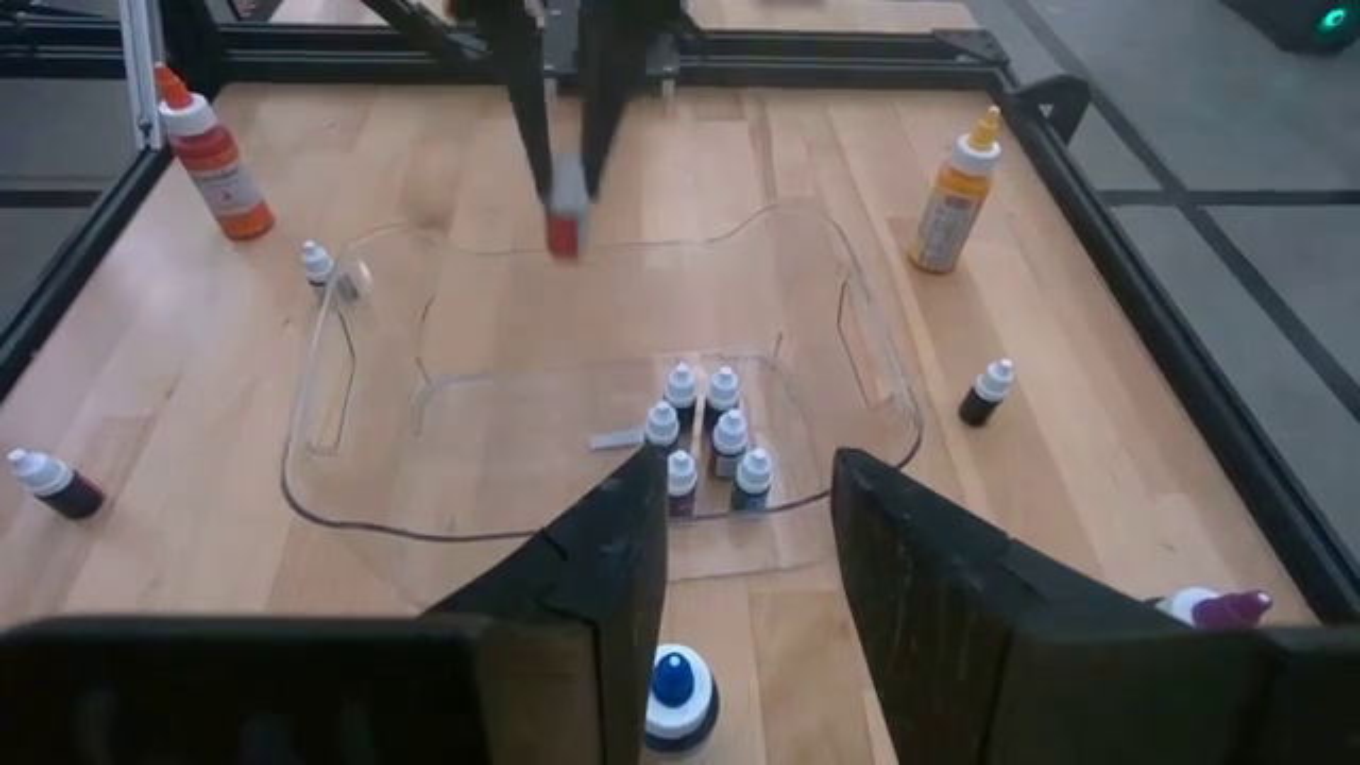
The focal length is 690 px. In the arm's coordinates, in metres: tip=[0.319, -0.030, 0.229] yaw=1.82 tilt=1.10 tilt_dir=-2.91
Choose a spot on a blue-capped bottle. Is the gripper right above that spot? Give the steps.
Blue-capped bottle: at (676, 691)
Going straight down, the gripper lands: below the image
Gap right in the image ≈ -0.006 m
Gap up in the image ≈ 0.018 m
Image right, in the arm's axes = (cos(yaw), sin(yaw)) = (cos(1.82), sin(1.82)) = (-0.247, 0.969)
Image up, in the arm's axes = (-sin(yaw), cos(yaw)) = (-0.969, -0.247)
Move = gap right × image right + gap up × image up = -0.006 × (-0.247, 0.969) + 0.018 × (-0.969, -0.247) = (-0.016, -0.010) m
Target = tip + move = (0.319, -0.030) + (-0.016, -0.010) = (0.303, -0.040) m
Length of the move = √((-0.016)² + (-0.010)²) = 0.019 m
Lined up (within 0.02 m)? 0.019 < 0.02, so yes
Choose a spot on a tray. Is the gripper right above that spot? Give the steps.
Tray: at (893, 404)
Going straight down, the gripper lands: below the image
Gap right in the image ≈ 0.128 m
Gap up in the image ≈ 0.216 m
Image right, in the arm's axes = (cos(yaw), sin(yaw)) = (cos(1.82), sin(1.82)) = (-0.247, 0.969)
Image up, in the arm's axes = (-sin(yaw), cos(yaw)) = (-0.969, -0.247)
Move = gap right × image right + gap up × image up = 0.128 × (-0.247, 0.969) + 0.216 × (-0.969, -0.247) = (-0.241, 0.071) m
Target = tip + move = (0.319, -0.030) + (-0.241, 0.071) = (0.078, 0.041) m
Length of the move = √((-0.241)² + 0.071²) = 0.251 m
Lined up (within 0.02 m)? 0.251 ≥ 0.02, so no
